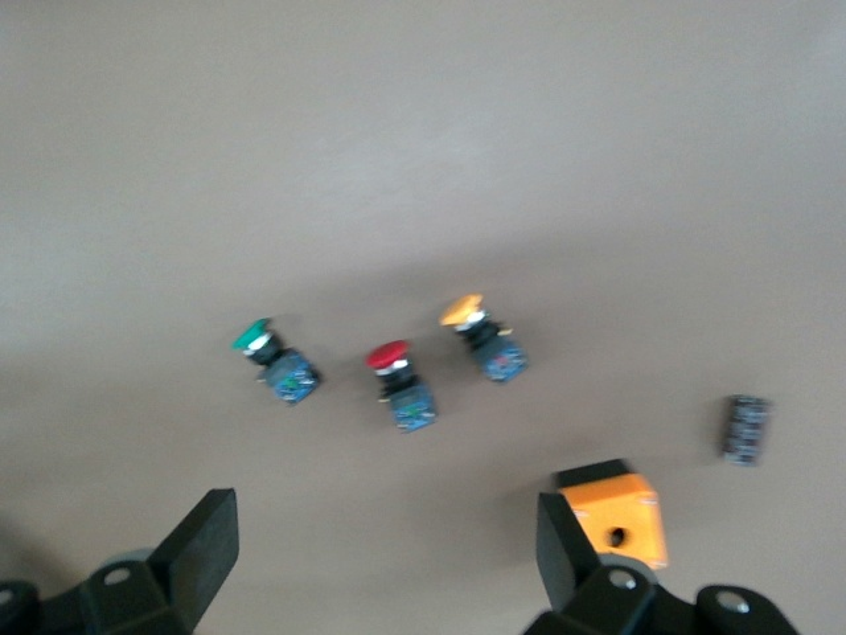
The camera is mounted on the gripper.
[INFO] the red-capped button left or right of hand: left
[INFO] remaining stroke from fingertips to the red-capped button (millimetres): 299
